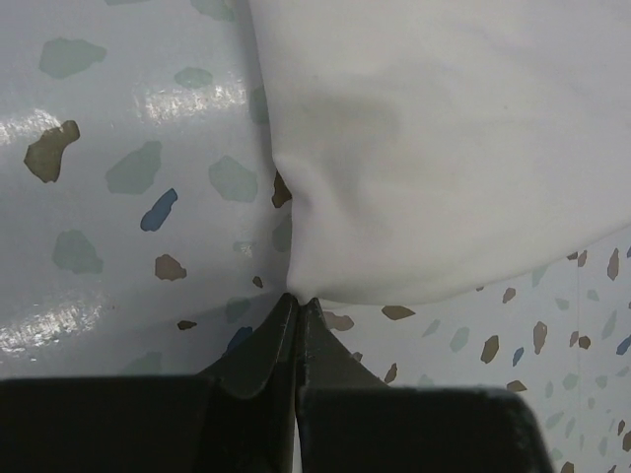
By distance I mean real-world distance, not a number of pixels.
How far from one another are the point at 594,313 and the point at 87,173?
0.282 metres

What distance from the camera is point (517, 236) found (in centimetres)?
16.6

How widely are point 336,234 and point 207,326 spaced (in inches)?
2.28

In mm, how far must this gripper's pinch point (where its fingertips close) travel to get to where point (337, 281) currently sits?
19

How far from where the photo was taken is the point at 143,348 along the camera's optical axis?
0.132m

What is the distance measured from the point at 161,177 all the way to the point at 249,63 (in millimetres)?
49

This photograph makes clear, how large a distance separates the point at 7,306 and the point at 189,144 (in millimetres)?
73

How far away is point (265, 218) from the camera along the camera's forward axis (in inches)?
5.57

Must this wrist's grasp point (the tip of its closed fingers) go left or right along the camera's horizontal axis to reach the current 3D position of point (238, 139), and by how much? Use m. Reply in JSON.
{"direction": "left", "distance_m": 0.021}

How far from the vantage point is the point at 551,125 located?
17.3cm

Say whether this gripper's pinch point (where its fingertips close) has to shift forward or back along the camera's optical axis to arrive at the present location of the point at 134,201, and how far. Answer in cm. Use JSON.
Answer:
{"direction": "back", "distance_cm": 2.6}

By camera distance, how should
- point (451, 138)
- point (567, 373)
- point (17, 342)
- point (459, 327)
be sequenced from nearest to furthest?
point (17, 342) < point (451, 138) < point (459, 327) < point (567, 373)

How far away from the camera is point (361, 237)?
14.0cm

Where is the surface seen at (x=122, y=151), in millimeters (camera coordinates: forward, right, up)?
(119, -62, 28)

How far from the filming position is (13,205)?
4.32 inches

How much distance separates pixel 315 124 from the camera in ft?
0.435

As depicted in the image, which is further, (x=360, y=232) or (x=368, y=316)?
(x=368, y=316)

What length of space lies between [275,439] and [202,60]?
0.114 meters

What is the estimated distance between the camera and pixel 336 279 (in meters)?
0.139

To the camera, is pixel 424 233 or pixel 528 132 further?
pixel 528 132

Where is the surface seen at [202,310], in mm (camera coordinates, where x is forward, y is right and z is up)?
(138, -43, -26)

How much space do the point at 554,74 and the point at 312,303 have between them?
0.150 meters

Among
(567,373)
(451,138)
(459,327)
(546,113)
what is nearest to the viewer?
(451,138)

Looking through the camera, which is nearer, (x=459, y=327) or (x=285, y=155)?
(x=285, y=155)

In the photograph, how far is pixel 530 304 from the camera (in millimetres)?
213

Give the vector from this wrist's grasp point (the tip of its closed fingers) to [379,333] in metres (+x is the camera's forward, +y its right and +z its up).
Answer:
(0.025, 0.034, -0.018)

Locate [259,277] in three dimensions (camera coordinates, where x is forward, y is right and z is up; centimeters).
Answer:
(14.5, -2.3, -1.4)
